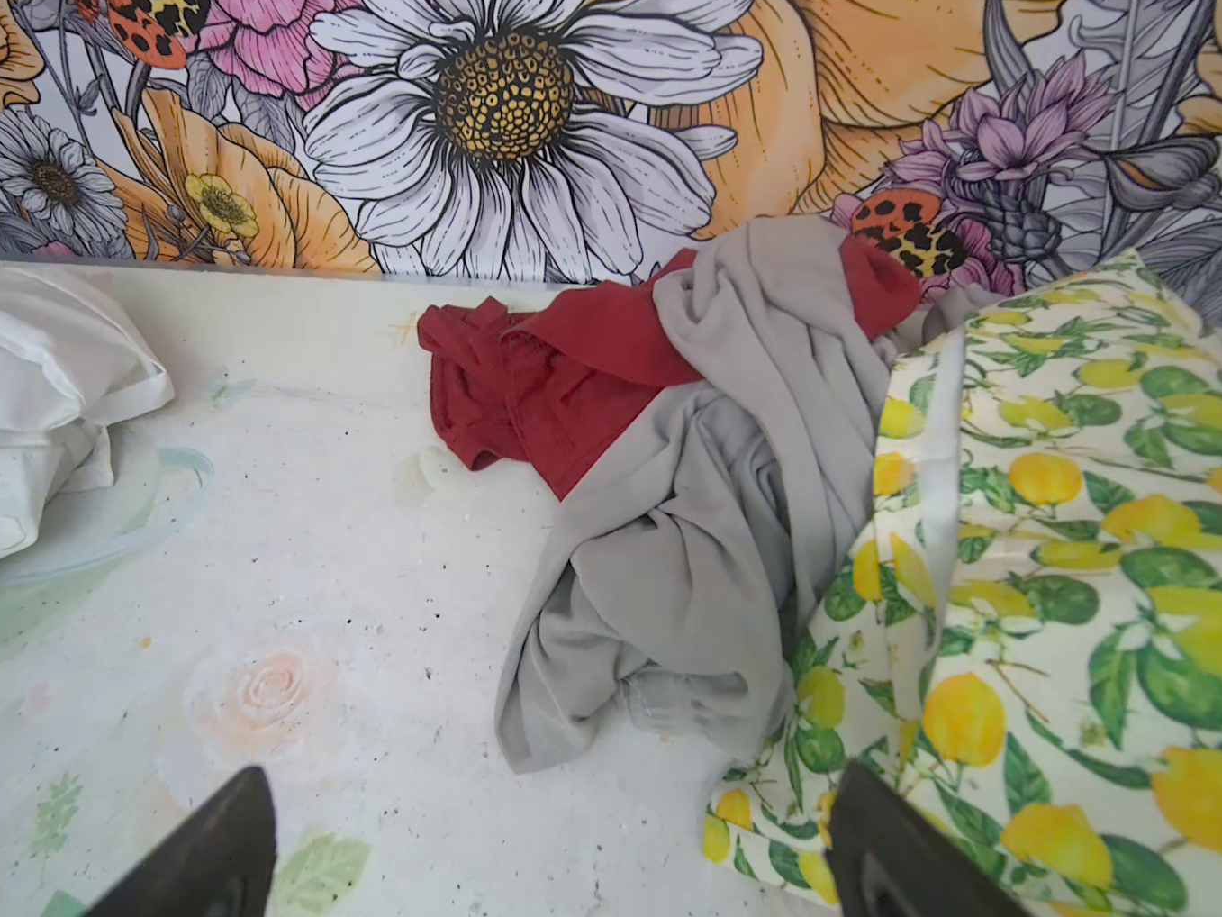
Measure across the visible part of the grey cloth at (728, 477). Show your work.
Actual size ≈ 29.1 cm
Edges: (637, 696), (833, 226)
Size in pixels = √((833 - 637)² + (696 - 226)²) = 509 px
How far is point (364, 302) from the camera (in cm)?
51.0
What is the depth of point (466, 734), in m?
0.31
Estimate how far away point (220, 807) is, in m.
0.08
